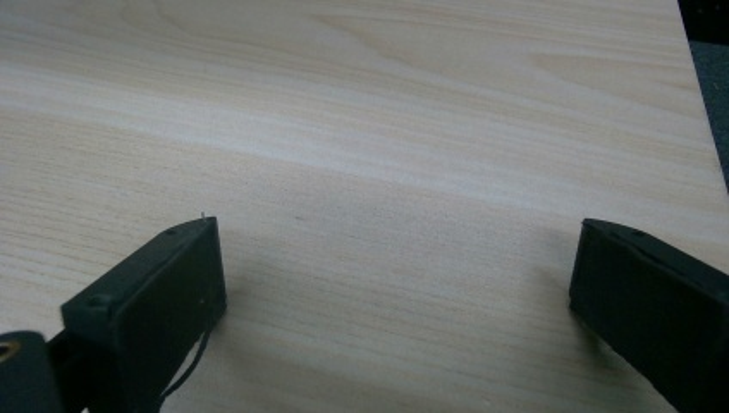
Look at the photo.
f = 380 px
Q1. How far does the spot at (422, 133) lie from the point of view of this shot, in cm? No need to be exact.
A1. 12 centimeters

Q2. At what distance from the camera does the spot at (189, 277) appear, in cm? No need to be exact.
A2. 7 centimeters

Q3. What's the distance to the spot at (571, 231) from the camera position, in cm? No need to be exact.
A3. 11 centimeters

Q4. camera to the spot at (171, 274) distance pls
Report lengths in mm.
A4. 63 millimeters

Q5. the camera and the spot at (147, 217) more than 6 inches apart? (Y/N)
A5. N

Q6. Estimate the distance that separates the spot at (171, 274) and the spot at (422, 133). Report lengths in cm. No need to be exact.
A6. 9 centimeters

